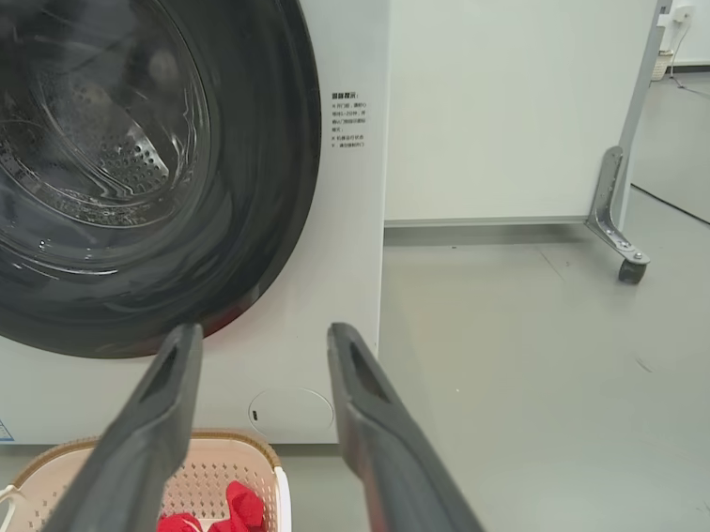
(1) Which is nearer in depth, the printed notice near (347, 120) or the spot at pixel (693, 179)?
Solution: the printed notice near (347, 120)
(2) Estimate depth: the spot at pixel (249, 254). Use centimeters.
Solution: ~44.6 cm
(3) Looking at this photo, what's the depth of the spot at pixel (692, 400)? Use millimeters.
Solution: ~757 mm
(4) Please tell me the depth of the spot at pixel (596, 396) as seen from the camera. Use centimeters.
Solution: ~76.4 cm
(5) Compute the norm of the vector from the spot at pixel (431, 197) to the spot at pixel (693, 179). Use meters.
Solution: ~0.956 m
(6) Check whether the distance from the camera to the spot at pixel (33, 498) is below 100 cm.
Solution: yes
